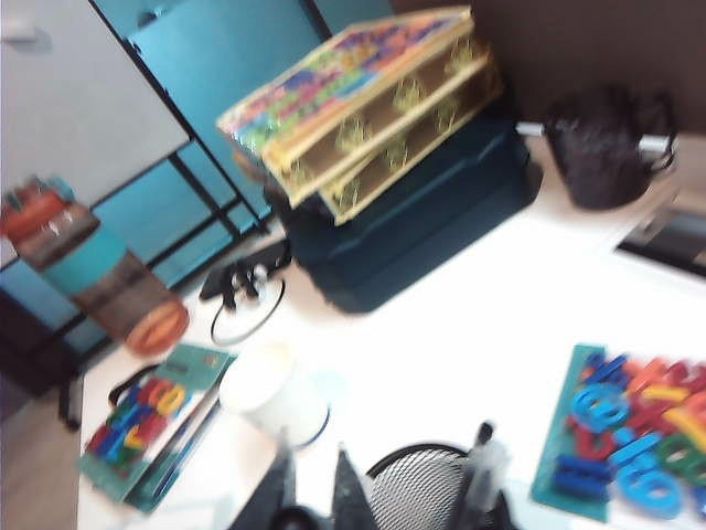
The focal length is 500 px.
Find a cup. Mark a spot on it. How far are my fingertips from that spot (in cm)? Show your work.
Where the fingertips would meet: at (312, 459), depth ≈ 9.6 cm
Cup: at (268, 389), depth ≈ 40.0 cm
Forward = object depth - fingertip depth = 40.0 - 9.6 = 30.4 cm
Right of the fingertips ≈ -6.3 cm
Down from the fingertips ≈ 6.3 cm
Straight-line distance = √(forward² + right² + down²) = √(30.4² + (-6.3)² + 6.3²) = 31.7 cm
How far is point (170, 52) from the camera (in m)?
2.55
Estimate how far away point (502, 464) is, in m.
0.22
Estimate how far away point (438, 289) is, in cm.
52.3
